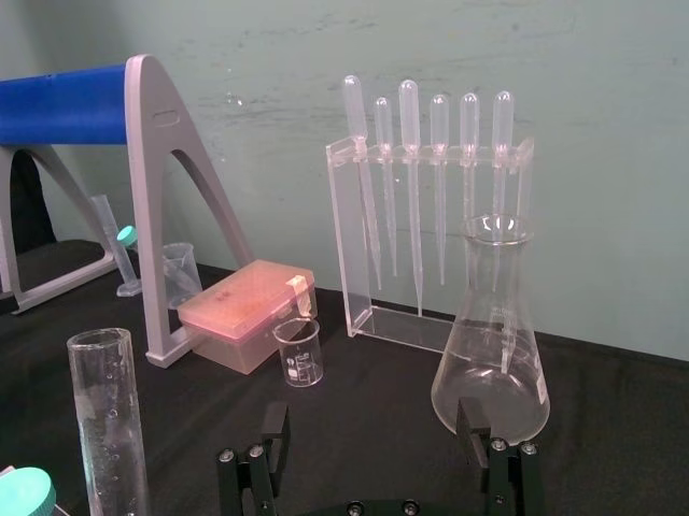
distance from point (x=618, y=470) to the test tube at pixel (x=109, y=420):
297mm.
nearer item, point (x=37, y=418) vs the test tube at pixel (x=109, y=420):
The test tube at pixel (x=109, y=420).
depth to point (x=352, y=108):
340mm.
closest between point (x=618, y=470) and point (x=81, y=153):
Point (x=618, y=470).
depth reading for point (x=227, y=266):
1009mm.
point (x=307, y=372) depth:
367mm.
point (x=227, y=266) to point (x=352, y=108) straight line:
741mm.
